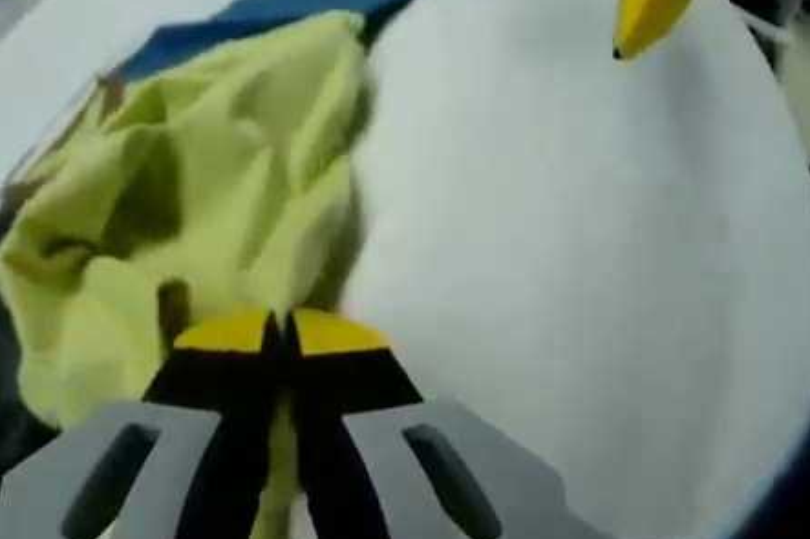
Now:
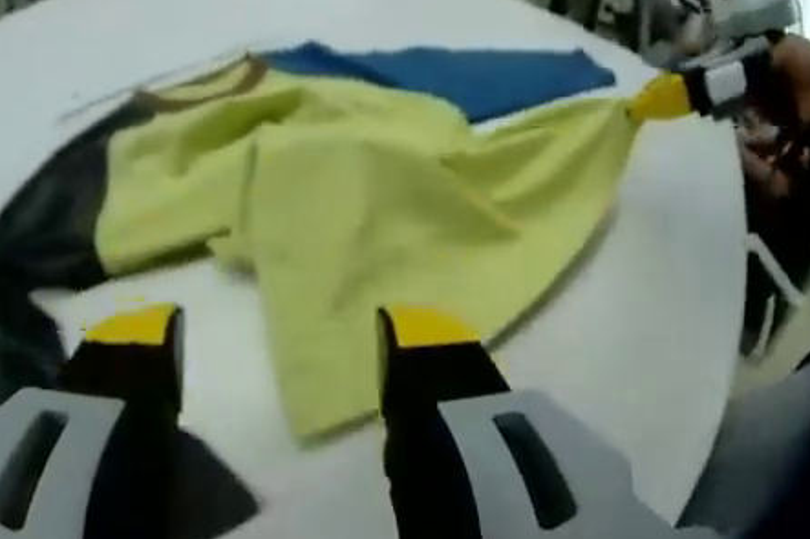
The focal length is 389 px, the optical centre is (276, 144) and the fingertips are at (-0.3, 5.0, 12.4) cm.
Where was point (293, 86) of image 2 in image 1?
[148, 87]
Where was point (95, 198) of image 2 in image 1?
[8, 341]
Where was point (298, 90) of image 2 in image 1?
[155, 89]
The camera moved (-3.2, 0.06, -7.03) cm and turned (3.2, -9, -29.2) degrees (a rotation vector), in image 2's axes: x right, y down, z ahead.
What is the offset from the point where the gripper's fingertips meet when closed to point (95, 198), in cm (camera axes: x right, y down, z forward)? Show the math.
Match in image 1: (8, 341)
Lens distortion: too large to triangulate
Estimated depth ≈ 24.5 cm
Right of the camera ≈ -12.4 cm
Down from the camera ≈ 3.7 cm
From the fingertips = (right, down, depth) − fingertips = (-12.4, 3.7, 24.5) − (-0.3, 5.0, 12.4) = (-12.1, -1.3, 12.1) cm
Between the fingers? no
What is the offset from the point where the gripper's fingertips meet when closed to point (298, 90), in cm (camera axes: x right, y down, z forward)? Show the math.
Match in image 1: (155, 89)
Lens distortion: small
Corrected for the turn = (155, 89) rotated by (-3.2, 9, 29.2) degrees = (252, 76)
Parallax in x = 252 − 298 = -46 px
Pixels from centre = 252 − 276 = -24 px
Depth = (focal length × move right − pixels from centre × move ahead) / parallax = (389 × (-3.2) − (-24) × (-7.03)) / (-46) = (-1244.8 − 168.72) / (-46) = -1413.52 / (-46) = 30.7 cm
Right of the camera = (x − centre x) × depth / focal length = (298 − 276) × 30.7 / 389 = 1.7 cm
Down from the camera = (y − centre y) × depth / focal length = (90 − 144) × 30.7 / 389 = -4.3 cm
From the fingertips = (right, down, depth) − fingertips = (1.7, -4.3, 30.7) − (-0.3, 5.0, 12.4) = (2.0, -9.3, 18.3) cm
Between the fingers? no
